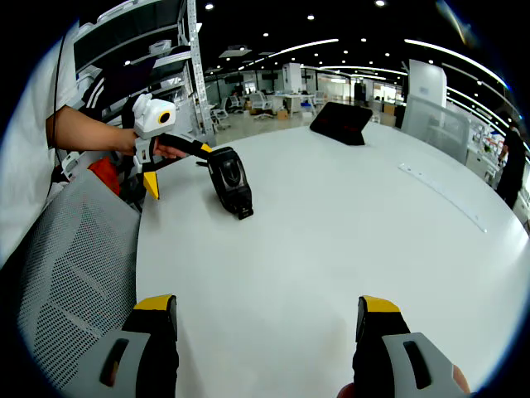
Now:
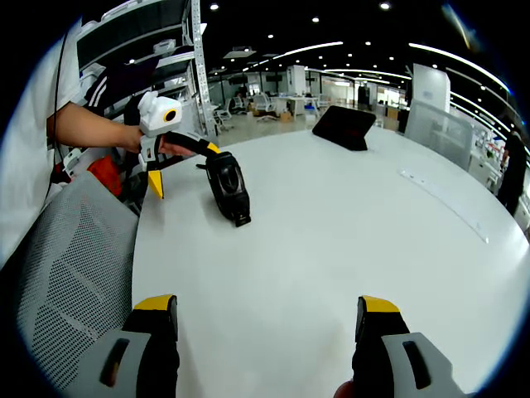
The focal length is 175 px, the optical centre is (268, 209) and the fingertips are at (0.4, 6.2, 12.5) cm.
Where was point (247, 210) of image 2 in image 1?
[250, 203]
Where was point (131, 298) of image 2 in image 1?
[135, 295]
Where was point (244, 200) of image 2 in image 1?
[246, 193]
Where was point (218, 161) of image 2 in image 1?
[219, 155]
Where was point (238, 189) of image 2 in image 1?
[240, 183]
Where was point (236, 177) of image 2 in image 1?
[238, 170]
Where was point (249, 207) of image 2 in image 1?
[251, 200]
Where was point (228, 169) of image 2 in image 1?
[231, 163]
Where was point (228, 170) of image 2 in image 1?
[231, 164]
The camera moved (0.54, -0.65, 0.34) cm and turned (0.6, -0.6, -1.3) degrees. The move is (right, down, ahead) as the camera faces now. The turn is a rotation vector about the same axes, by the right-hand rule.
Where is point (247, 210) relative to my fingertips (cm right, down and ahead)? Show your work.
In image 1: (250, 203)
Lens distortion: small
Without the rotation = (250, 203) rotated by (-0.6, 0.6, 1.3) degrees = (252, 204)
Shift in y = 204 − 210 = -6 px, too small to triangulate
Depth ≈ 25.1 cm
Right of the camera = (x − centre x) × depth / focal length = (247 − 268) × 25.1 / 175 = -3.0 cm
Down from the camera = (y − centre y) × depth / focal length = (210 − 209) × 25.1 / 175 = 0.1 cm
From the fingertips = (right, down, depth) − fingertips = (-3.0, 0.1, 25.1) − (0.4, 6.2, 12.5) = (-3.4, -6.1, 12.6) cm
Between the fingers? no
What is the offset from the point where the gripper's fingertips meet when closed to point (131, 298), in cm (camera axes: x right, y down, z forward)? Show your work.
In image 1: (135, 295)
Lens distortion: too large to triangulate
Depth ≈ 17.3 cm
Right of the camera ≈ -20.0 cm
Down from the camera ≈ 12.8 cm
From the fingertips = (right, down, depth) − fingertips = (-20.0, 12.8, 17.3) − (0.4, 6.2, 12.5) = (-20.4, 6.6, 4.8) cm
Between the fingers? no
